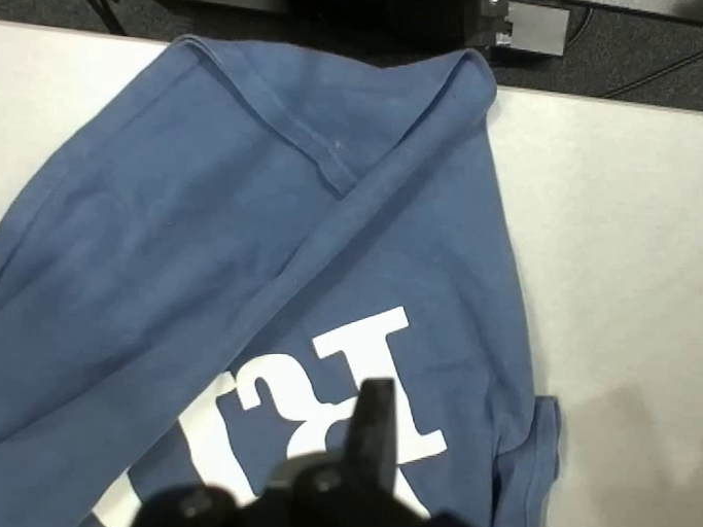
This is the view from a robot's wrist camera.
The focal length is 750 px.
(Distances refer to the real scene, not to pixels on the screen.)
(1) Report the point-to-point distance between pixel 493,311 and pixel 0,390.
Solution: Roughly 33.5 cm in a straight line.
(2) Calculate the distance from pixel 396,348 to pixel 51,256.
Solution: Just about 23.3 cm.
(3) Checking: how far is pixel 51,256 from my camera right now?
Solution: Depth: 52.5 cm.
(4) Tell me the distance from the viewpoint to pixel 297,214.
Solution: I'd estimate 50.9 cm.
